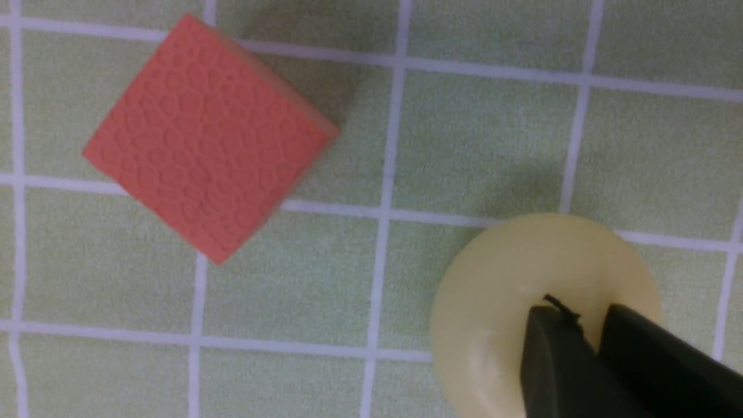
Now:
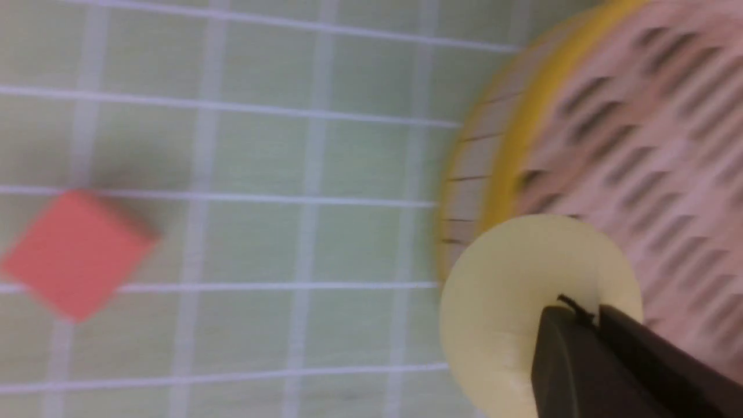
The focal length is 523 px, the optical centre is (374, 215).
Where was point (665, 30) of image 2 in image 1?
out of view
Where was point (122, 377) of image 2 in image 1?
[280, 336]
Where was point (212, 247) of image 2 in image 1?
[418, 148]
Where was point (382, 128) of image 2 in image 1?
out of view
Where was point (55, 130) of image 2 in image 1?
out of view
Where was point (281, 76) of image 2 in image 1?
out of view
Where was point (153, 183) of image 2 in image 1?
[332, 36]
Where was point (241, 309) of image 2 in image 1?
[457, 252]
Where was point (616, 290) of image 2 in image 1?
moved
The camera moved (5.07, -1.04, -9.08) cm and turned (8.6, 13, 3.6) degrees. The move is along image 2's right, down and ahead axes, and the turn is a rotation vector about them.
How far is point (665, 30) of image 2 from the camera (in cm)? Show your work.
In image 1: out of view, so can't triangulate
Estimated depth ≈ 24.5 cm
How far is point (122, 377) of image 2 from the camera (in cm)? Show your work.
In image 1: (280, 336)
Lens distortion: small
Corrected for the turn = (280, 336) rotated by (-8.6, -13, -3.6) degrees = (153, 445)
Shift in y = 445 − 377 = 68 px
Pixels from centre = 445 − 215 = 230 px
Depth = (focal length × move down − pixels from centre × move ahead) ÷ shift = (523 × (-1.04) − 230 × (-9.08)) ÷ 68 = (-543.92 − (-2088.4)) ÷ 68 = 1544.48 ÷ 68 = 22.7 cm
